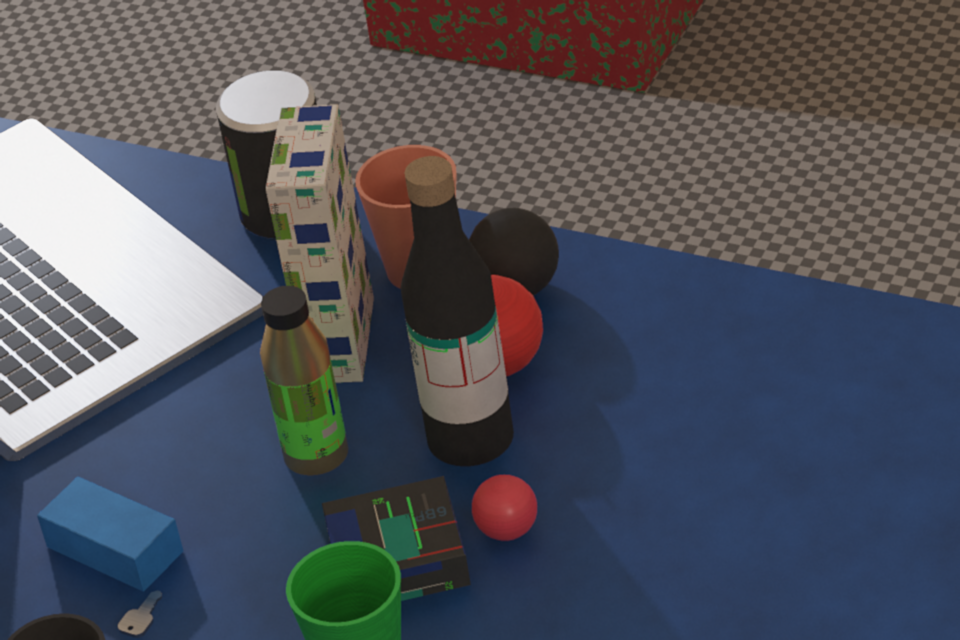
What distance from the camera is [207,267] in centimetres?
195.2

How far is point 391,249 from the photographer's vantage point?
189.5 cm

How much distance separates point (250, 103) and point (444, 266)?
1.061 feet

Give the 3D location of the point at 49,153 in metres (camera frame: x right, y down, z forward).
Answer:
(-0.342, -0.132, 2.084)

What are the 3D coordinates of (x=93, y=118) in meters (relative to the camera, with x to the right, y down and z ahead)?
(-0.489, -0.255, 3.318)

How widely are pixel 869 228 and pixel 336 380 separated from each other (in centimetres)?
126.1

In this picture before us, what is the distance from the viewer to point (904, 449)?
5.717 ft

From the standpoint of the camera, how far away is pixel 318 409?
175.2 centimetres

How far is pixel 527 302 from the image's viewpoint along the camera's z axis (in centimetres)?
181.2

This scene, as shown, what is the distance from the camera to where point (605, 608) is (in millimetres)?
1665

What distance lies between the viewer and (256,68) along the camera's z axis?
3361 millimetres

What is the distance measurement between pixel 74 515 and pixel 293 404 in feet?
0.533

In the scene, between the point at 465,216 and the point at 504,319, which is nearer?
the point at 504,319

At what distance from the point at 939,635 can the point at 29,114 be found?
1.979 meters

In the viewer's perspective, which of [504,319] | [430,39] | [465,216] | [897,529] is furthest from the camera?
[430,39]

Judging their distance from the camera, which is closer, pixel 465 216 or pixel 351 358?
pixel 351 358

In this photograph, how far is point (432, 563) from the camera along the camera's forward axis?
5.490 feet
